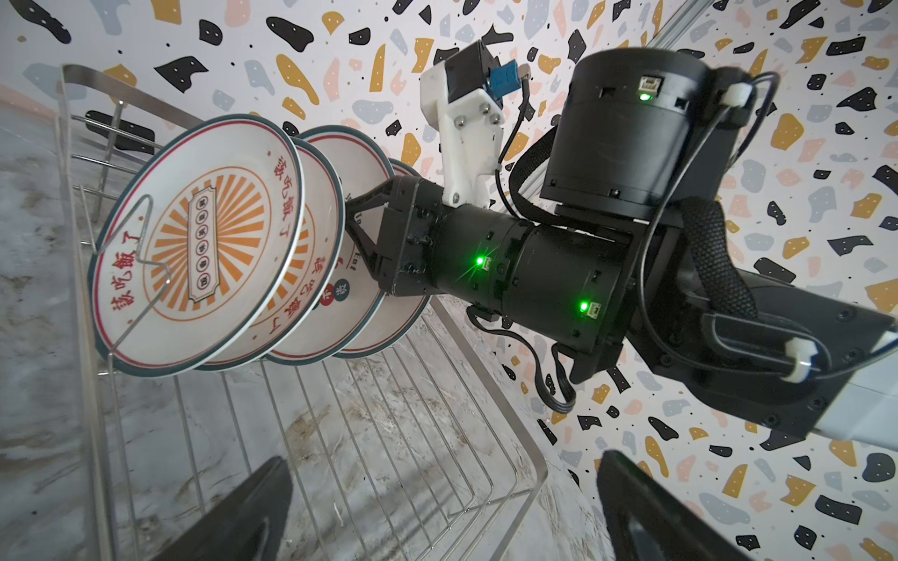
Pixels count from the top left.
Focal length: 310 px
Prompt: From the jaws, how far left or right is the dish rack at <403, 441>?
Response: Roughly 4cm to the left.

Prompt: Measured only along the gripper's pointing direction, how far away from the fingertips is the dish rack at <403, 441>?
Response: 19cm or so.

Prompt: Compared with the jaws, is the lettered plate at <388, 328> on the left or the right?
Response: Hmm, left.

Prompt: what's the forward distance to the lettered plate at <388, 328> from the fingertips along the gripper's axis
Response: It's 19cm.

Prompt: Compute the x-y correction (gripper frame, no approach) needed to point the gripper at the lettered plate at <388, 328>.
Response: The gripper should go 5cm to the left and 7cm down.

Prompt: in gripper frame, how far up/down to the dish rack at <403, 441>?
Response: In the gripper's frame, the vertical correction needed to align with the dish rack at <403, 441> is 21cm down.

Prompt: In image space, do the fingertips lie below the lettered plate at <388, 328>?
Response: Yes.

